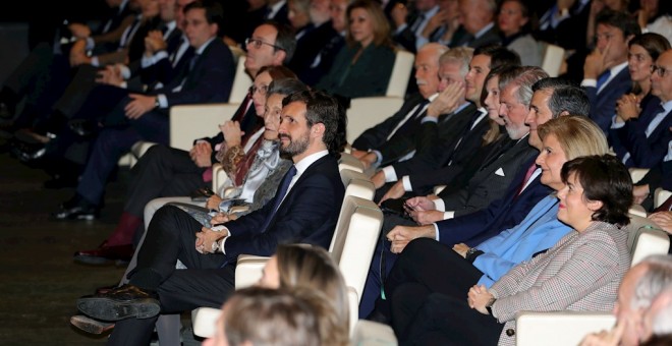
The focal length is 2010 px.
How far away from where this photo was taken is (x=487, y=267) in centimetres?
687

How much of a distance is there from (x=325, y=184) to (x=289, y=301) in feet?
11.7

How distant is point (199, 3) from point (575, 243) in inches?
285

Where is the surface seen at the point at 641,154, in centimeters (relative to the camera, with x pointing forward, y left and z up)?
(913, -139, 9)

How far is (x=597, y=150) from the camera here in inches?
256

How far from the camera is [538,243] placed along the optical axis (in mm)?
6692

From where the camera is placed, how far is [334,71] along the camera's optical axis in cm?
1320

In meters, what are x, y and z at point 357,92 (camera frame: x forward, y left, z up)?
(12.79, -0.14, 0.51)

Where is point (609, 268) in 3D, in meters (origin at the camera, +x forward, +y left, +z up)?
(5.82, -0.79, -0.28)

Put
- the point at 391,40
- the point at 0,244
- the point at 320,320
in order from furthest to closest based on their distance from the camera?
the point at 391,40 → the point at 0,244 → the point at 320,320

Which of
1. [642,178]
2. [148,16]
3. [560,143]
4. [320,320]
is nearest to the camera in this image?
[320,320]

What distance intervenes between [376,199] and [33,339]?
2175 millimetres

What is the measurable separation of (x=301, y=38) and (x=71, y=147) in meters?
2.02

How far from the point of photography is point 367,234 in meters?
6.32

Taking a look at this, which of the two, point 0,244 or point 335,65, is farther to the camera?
point 335,65

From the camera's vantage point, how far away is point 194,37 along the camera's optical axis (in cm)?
1285

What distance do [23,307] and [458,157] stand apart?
2095 mm

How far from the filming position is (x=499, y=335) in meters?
6.19

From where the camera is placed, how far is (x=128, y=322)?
6.94 metres

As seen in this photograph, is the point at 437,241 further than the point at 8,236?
No

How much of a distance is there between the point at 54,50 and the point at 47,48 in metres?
0.08

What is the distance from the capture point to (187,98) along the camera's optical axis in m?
12.3

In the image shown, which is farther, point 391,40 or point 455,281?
point 391,40
